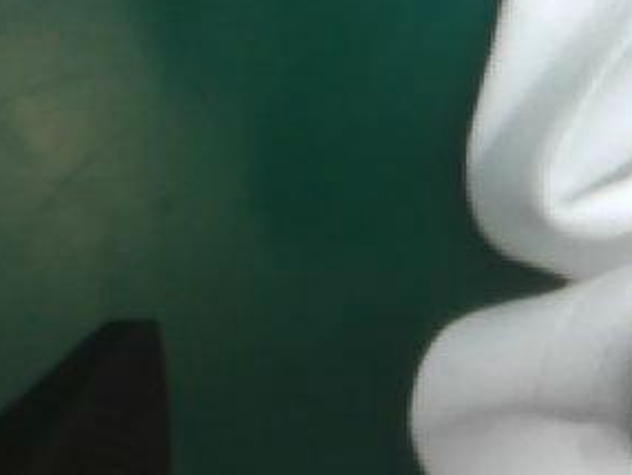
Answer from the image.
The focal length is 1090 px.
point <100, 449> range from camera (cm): 10
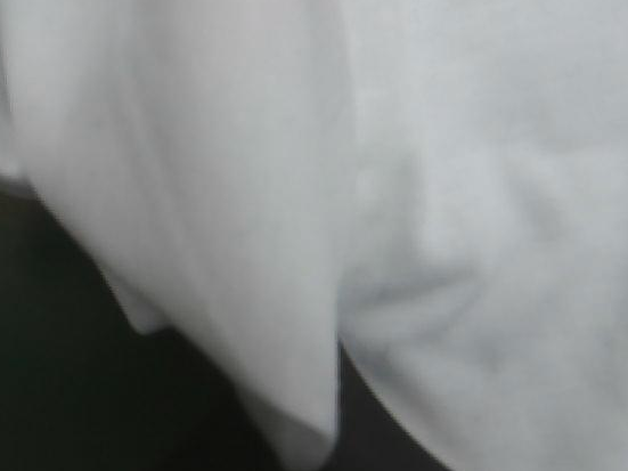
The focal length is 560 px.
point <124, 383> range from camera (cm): 12
